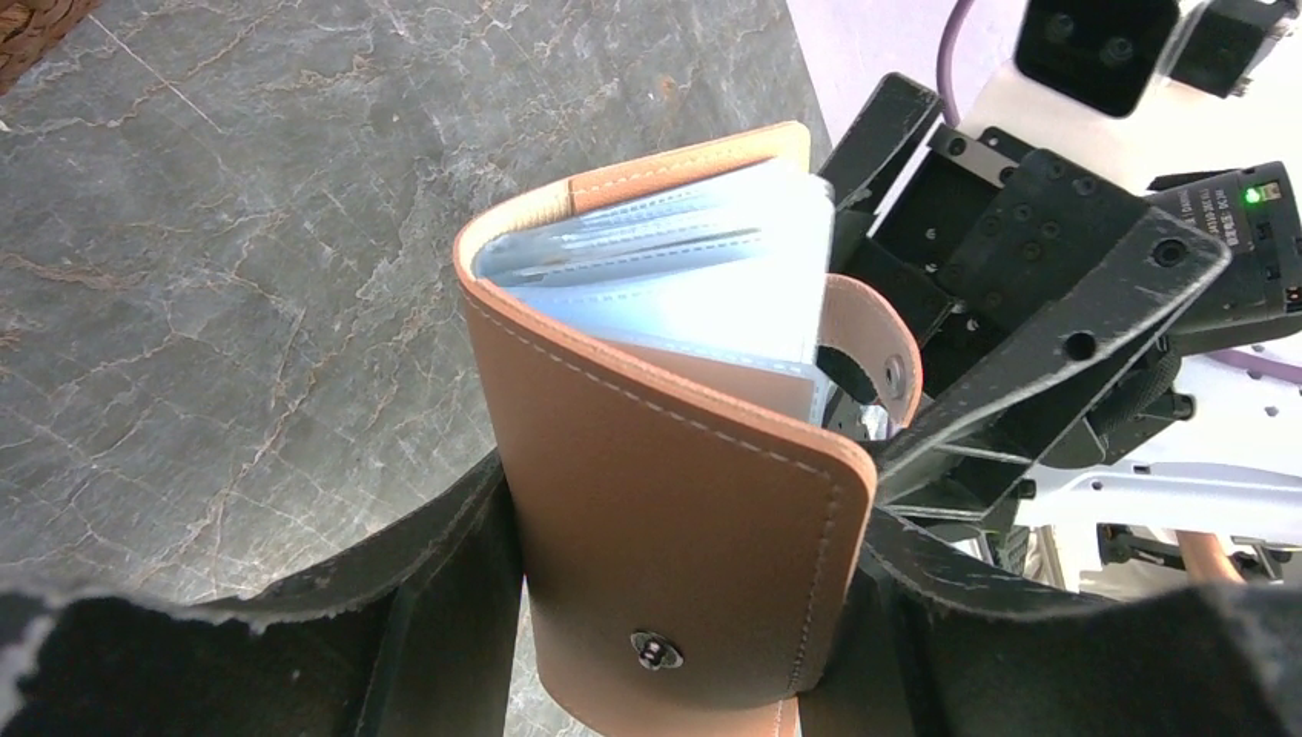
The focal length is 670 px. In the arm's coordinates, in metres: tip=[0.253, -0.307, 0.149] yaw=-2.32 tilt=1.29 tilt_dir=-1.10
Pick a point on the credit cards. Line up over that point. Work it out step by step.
Credit cards: at (676, 271)
Spot straight below the gripper: (350, 483)
Error right in the picture ≈ -0.034 m (measured parallel to the ground, though from here the point appears right of the landing spot)
Error up in the picture ≈ 0.025 m
Picture right, in the arm's axes = (cos(yaw), sin(yaw)) = (cos(-2.32), sin(-2.32)) = (-0.681, -0.732)
Picture up, in the arm's axes = (-sin(yaw), cos(yaw)) = (0.732, -0.681)
Move = error right × picture right + error up × picture up = -0.034 × (-0.681, -0.732) + 0.025 × (0.732, -0.681) = (0.041, 0.008) m
Goal = tip + move = (0.253, -0.307) + (0.041, 0.008) = (0.294, -0.299) m
Length of the move = √(0.041² + 0.008²) = 0.042 m
Lined up before moving (within 0.02 m)? 0.042 ≥ 0.02, so no
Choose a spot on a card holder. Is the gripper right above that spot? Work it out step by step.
Card holder: at (676, 507)
Spot straight below the gripper: (350, 483)
Error right in the picture ≈ -0.042 m (measured parallel to the ground, though from here the point appears right of the landing spot)
Error up in the picture ≈ -0.014 m
Picture right, in the arm's axes = (cos(yaw), sin(yaw)) = (cos(-2.32), sin(-2.32)) = (-0.681, -0.732)
Picture up, in the arm's axes = (-sin(yaw), cos(yaw)) = (0.732, -0.681)
Move = error right × picture right + error up × picture up = -0.042 × (-0.681, -0.732) + (-0.014) × (0.732, -0.681) = (0.018, 0.040) m
Goal = tip + move = (0.253, -0.307) + (0.018, 0.040) = (0.271, -0.267) m
Length of the move = √(0.018² + 0.040²) = 0.044 m
Lined up (within 0.02 m)? 0.044 ≥ 0.02, so no
